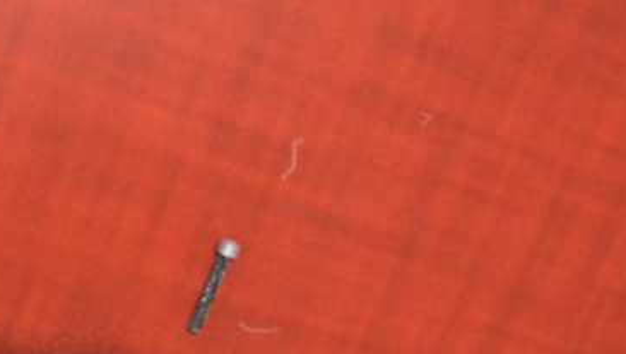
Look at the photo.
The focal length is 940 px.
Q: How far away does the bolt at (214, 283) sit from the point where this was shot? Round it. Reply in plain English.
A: Around 20 cm.
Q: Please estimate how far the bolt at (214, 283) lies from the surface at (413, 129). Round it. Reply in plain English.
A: Somewhere around 5 cm.
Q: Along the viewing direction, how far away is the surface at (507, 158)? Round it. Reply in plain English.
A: Close to 22 cm.
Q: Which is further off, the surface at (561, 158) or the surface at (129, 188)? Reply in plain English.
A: The surface at (561, 158) sits farther back.
